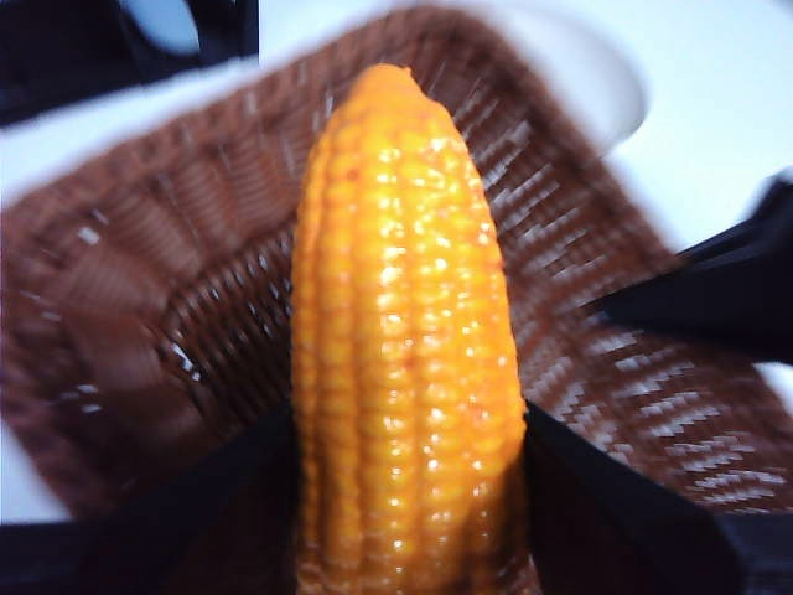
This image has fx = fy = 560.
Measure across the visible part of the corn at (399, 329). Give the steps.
True size: about 3.6 cm
Endpoints: (293, 332), (510, 327)
Size in the image = sqrt((510 - 293)^2 + (332 - 327)^2) = 217 px
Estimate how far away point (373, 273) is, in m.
0.085
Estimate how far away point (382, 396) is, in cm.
8.2
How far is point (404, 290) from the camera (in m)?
0.085
